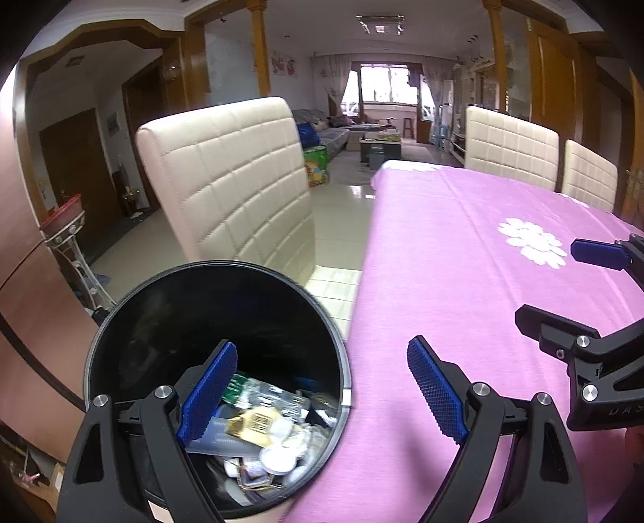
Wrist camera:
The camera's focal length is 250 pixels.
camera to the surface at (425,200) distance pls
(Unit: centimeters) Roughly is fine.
About 39 cm

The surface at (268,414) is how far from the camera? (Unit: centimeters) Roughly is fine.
About 25 cm

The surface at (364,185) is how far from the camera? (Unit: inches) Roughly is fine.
About 104 in

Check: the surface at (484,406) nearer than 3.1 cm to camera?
No

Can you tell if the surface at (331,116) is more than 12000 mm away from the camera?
No

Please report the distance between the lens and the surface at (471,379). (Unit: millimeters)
About 143 mm

